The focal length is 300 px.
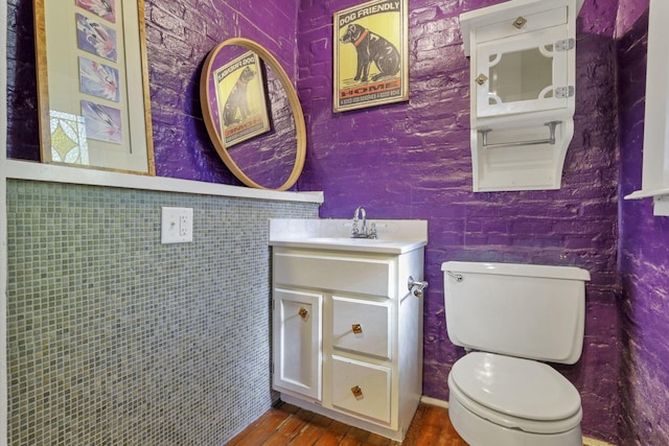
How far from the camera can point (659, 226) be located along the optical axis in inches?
39.2

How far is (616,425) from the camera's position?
1.32 metres

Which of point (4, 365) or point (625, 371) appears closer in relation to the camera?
point (4, 365)

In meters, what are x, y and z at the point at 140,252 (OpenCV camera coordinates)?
(-0.66, 0.10, 1.02)

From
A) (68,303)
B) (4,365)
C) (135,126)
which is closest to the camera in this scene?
(4,365)

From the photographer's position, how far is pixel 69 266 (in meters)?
0.86

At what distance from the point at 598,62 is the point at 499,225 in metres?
0.82

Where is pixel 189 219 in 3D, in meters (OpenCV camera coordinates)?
(-0.56, -0.01, 1.16)

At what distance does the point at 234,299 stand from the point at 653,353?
159 cm

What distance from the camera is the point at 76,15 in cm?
96

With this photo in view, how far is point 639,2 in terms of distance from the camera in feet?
3.69

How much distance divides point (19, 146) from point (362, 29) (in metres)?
1.70

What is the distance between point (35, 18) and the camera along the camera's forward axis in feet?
2.86

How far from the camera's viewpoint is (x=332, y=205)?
1.89m

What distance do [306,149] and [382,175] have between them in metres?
0.54

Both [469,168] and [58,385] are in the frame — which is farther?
[469,168]

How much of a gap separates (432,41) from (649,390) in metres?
1.76

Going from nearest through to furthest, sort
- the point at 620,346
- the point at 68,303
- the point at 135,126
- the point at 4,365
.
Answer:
the point at 4,365
the point at 68,303
the point at 135,126
the point at 620,346

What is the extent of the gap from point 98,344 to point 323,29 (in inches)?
79.2

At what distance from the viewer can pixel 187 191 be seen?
1.14 metres

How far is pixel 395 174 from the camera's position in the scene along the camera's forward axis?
1.70 m

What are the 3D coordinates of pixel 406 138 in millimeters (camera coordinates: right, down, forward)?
(400, -473, 1676)
